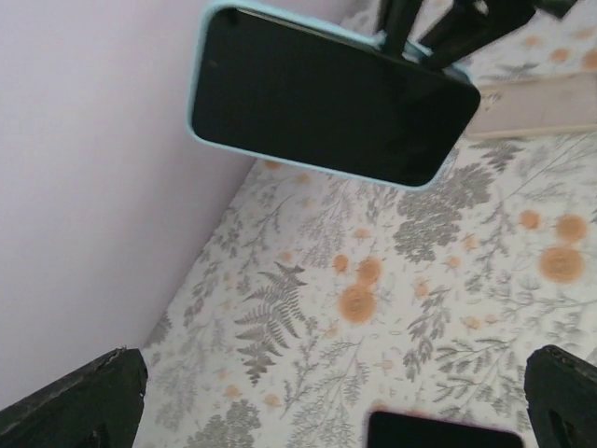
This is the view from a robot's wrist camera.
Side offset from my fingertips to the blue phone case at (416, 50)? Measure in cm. 4.3cm right, roughly.
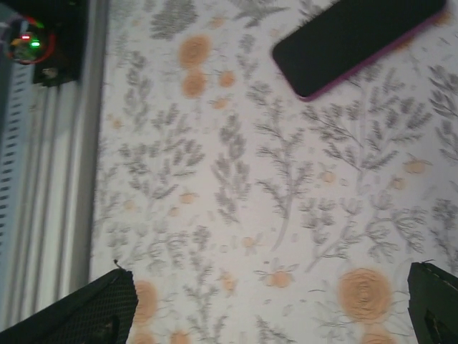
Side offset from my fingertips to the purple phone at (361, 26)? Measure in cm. 7.6cm right, roughly.
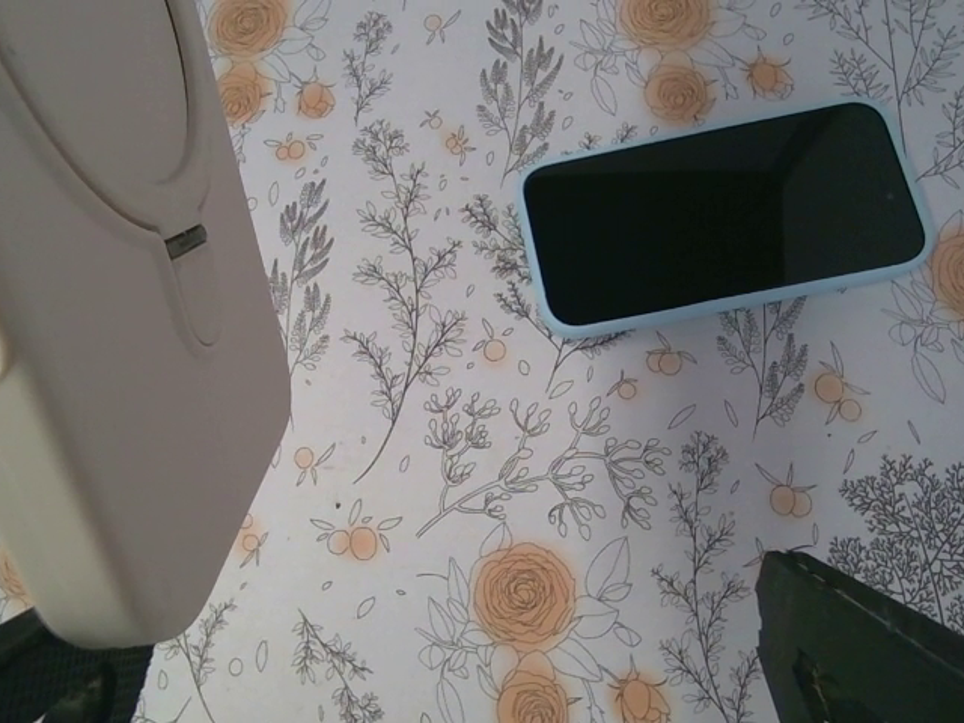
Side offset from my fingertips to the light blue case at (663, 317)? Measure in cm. 7.7cm right, roughly.
